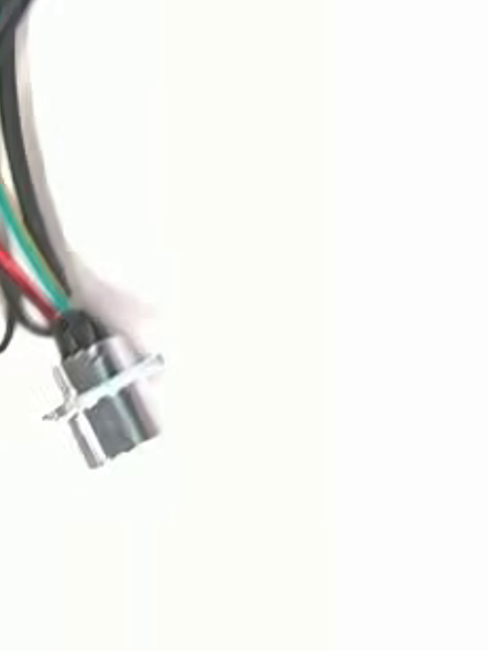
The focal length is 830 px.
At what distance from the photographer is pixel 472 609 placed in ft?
0.876

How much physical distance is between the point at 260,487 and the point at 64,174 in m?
0.107

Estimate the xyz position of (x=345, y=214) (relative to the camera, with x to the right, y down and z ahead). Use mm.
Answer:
(28, -30, 224)

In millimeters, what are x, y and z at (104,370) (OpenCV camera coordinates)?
(-36, 11, 222)

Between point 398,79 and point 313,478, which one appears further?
point 313,478

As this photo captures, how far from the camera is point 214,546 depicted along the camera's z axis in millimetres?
259

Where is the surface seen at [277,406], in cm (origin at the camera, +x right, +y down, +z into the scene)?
(1.0, 2.3, 24.3)

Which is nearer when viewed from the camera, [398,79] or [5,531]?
[398,79]

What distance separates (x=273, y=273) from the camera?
0.753ft

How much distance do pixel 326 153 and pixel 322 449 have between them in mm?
87

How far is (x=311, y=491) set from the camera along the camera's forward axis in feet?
0.828

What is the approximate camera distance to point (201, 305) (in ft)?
0.763

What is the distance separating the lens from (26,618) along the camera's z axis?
0.268 meters

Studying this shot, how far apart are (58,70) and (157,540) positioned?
14.0cm

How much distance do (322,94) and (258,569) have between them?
14.5cm

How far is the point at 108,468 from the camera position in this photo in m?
0.250

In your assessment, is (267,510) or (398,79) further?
(267,510)

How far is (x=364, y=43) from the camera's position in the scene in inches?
8.19

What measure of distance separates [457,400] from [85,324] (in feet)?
0.355

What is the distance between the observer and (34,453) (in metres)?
0.248

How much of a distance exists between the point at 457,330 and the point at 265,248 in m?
0.060
